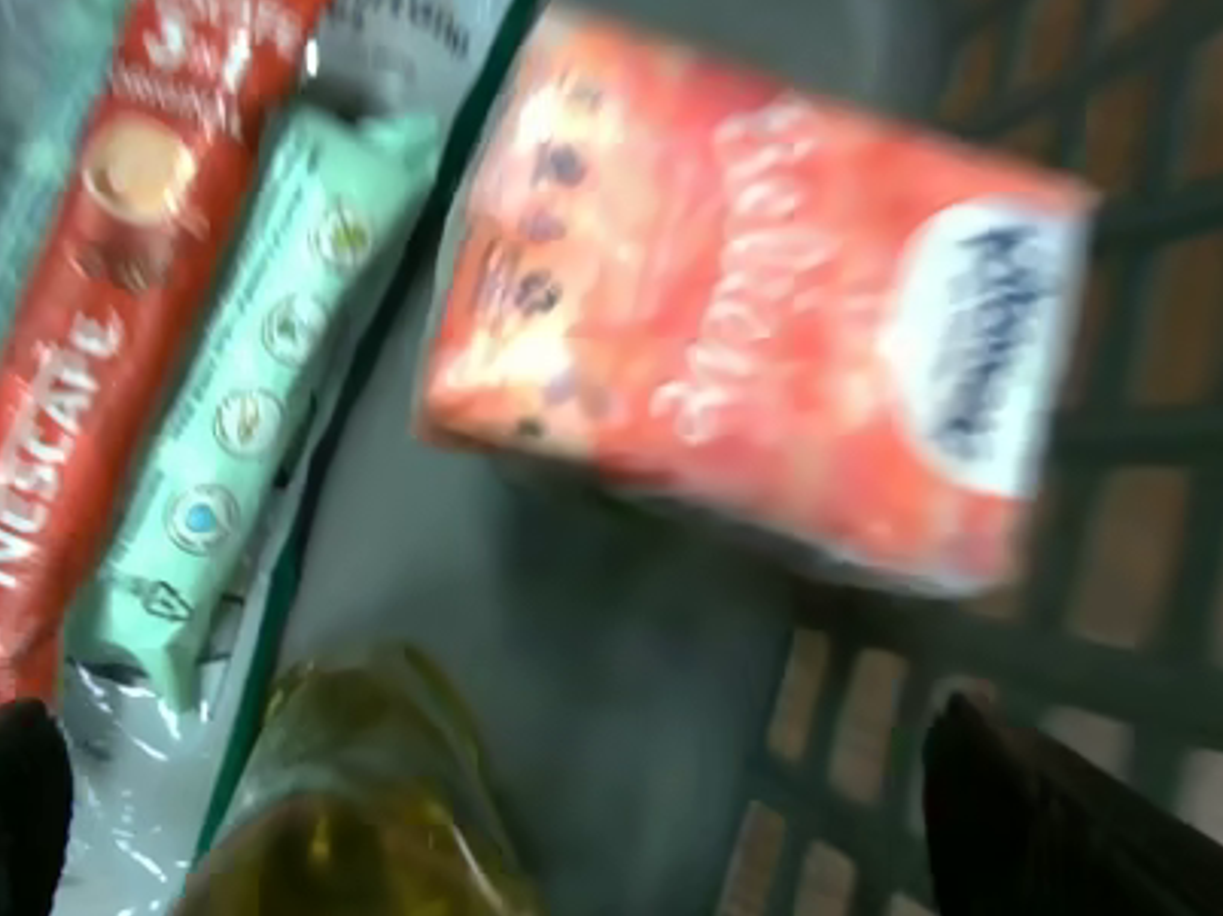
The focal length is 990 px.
A card covers exactly one half of the image, left or right. Which half must it be if the red coffee sachet at column 80, row 372 is showing? Format: JSON
Answer:
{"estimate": "right"}
If one arm comes in from the left edge of the photo and another from the right, which arm is nearer to the red coffee sachet at column 80, row 372, left or right? Format: JSON
Answer:
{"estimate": "left"}
